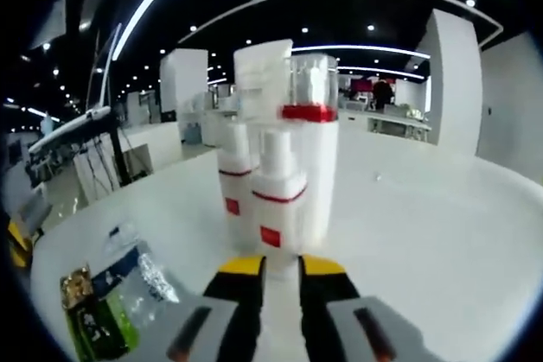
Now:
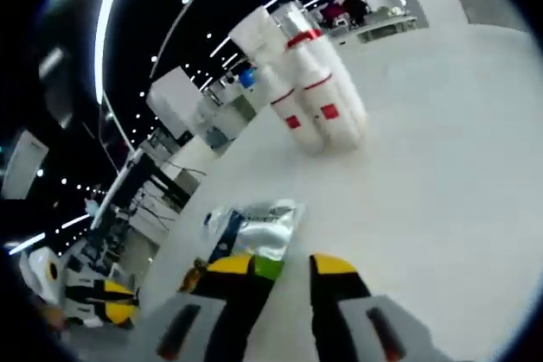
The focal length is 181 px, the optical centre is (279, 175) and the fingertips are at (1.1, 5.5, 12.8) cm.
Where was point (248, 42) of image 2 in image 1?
[245, 76]
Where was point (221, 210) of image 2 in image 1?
[129, 234]
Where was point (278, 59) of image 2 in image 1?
[266, 118]
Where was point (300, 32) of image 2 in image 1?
[309, 102]
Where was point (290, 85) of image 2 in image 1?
[254, 162]
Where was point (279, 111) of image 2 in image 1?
[224, 184]
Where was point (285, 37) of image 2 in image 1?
[288, 95]
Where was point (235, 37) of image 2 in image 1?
[237, 61]
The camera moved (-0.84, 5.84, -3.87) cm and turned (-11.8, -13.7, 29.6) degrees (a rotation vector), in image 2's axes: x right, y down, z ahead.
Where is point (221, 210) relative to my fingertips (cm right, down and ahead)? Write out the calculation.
In image 1: (129, 234)
Lens distortion: too large to triangulate
Depth ≈ 25.8 cm
Right of the camera ≈ -8.7 cm
Down from the camera ≈ 5.2 cm
Offset = (right, down, depth) - fingertips = (-8.7, 5.2, 25.8) - (1.1, 5.5, 12.8) = (-9.8, -0.3, 13.0) cm
Is that point where the fingertips would close? no
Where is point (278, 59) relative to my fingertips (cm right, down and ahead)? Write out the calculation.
In image 1: (266, 118)
Lens distortion: too large to triangulate
Depth ≈ 16.2 cm
Right of the camera ≈ -0.1 cm
Down from the camera ≈ -12.2 cm
Offset = (right, down, depth) - fingertips = (-0.1, -12.2, 16.2) - (1.1, 5.5, 12.8) = (-1.2, -17.7, 3.4) cm
Is that point where the fingertips would close? no
